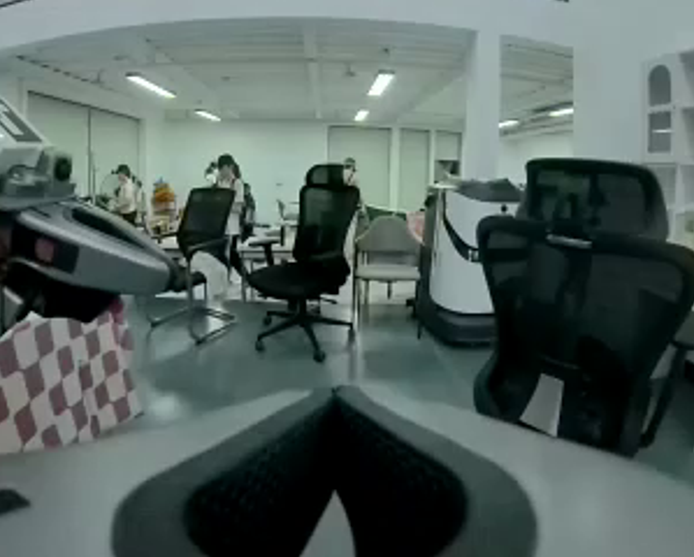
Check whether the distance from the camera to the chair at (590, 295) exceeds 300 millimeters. Yes.
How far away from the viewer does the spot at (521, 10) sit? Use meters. 2.315
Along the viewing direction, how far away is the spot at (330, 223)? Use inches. 90.2
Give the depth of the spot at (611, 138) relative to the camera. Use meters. 2.190
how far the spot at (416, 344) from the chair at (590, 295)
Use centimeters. 168.7
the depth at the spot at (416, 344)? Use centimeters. 233.2
